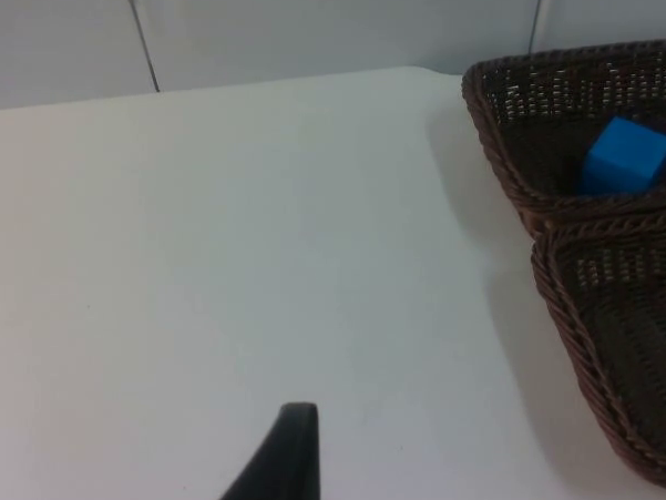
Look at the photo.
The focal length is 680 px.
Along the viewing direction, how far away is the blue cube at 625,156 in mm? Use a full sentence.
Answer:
From where the picture was taken, the blue cube at 625,156 is about 517 millimeters away.
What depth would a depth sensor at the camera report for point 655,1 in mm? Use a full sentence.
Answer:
Point 655,1 sits 718 millimeters from the camera.
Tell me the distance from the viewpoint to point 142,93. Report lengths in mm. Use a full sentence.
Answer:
Looking through the camera, point 142,93 is about 707 millimeters away.
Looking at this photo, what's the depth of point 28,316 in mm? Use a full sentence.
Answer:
Seen from the camera, point 28,316 lies at a depth of 521 millimeters.
